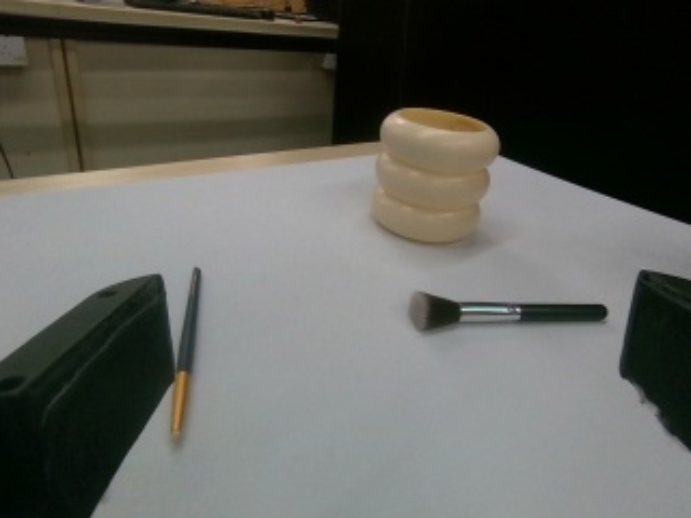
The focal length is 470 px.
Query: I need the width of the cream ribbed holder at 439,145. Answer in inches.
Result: 3.7 inches
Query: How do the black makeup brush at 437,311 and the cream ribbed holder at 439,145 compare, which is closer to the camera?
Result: The black makeup brush
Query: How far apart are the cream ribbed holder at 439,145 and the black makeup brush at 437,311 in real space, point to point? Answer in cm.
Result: 14.0 centimetres
